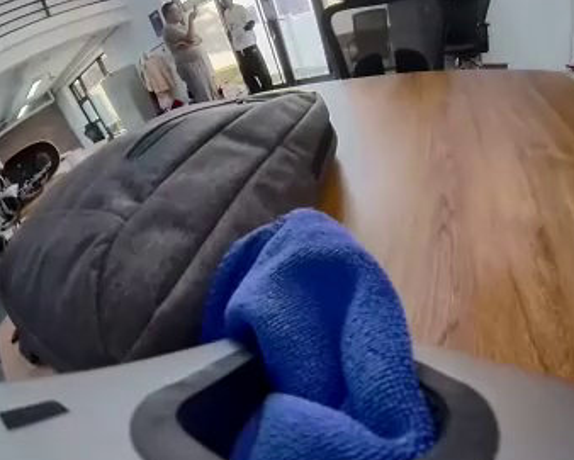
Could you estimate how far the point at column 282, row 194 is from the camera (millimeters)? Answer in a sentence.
The point at column 282, row 194 appears at a camera distance of 177 mm.

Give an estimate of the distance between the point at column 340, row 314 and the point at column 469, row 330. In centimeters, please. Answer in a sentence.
The 3D distance between the point at column 340, row 314 and the point at column 469, row 330 comes to 12.7 cm.

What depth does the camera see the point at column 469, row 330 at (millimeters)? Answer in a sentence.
The camera sees the point at column 469, row 330 at a depth of 145 mm.

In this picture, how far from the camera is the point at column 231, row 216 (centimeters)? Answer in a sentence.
Measured from the camera, the point at column 231, row 216 is 14.0 cm away.

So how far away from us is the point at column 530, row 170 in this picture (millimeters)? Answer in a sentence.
From where the picture was taken, the point at column 530, row 170 is about 217 mm away.

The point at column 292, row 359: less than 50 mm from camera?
no

